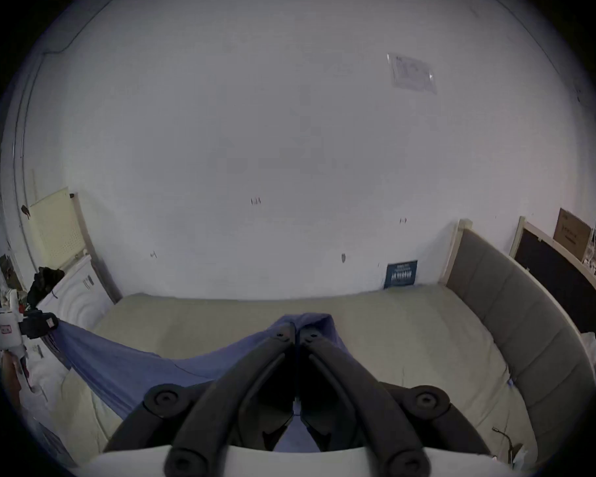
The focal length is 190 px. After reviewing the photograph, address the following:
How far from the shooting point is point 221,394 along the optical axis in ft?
0.146

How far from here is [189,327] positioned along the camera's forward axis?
2.291 ft

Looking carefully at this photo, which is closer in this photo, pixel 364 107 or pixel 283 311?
pixel 364 107

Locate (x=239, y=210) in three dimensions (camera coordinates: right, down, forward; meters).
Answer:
(-0.234, -0.113, 0.723)

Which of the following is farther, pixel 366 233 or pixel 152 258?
pixel 152 258

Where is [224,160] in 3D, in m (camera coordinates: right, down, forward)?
(-0.282, -0.299, 0.642)

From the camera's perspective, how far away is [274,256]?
803 mm

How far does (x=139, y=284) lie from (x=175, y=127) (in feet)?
3.256

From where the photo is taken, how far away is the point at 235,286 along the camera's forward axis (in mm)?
878

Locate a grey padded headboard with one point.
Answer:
(517,316)

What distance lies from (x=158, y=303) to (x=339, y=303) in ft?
3.332

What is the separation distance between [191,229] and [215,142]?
0.395 m

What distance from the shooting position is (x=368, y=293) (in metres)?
0.838

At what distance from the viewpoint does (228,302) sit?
0.869m

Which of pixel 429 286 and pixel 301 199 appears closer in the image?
pixel 301 199

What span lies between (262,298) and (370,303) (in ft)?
1.718

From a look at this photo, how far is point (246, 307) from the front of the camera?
2.722ft

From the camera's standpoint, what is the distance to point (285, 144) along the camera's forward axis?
62.0cm
